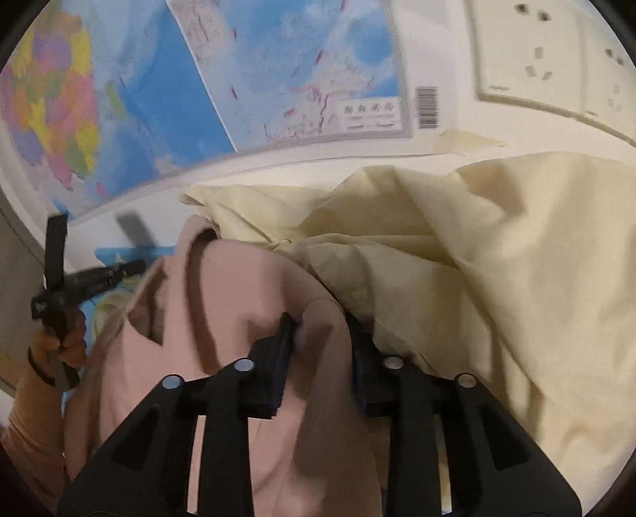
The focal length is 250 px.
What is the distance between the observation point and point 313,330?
0.09 metres

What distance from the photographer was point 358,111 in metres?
0.12

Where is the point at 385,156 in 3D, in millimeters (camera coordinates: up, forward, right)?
(62, 134, 38)

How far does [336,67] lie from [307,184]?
80mm

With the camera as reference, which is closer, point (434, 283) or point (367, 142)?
point (434, 283)

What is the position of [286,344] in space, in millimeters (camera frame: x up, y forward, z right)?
(-32, 90, -14)

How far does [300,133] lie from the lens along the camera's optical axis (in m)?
0.14

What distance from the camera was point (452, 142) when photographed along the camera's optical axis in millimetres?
113

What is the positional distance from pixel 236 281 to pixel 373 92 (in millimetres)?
128

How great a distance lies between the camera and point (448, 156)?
120mm

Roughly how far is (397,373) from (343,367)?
0.02m

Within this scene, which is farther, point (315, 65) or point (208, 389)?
point (315, 65)

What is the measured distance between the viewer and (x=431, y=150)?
0.12 metres

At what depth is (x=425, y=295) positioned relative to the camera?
0.295ft

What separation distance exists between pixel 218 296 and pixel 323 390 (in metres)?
0.08

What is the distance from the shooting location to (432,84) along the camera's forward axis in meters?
0.10

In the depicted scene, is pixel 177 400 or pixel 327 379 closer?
pixel 177 400

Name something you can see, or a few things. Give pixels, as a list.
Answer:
- wall socket (536, 52)
- pale yellow cloth (457, 259)
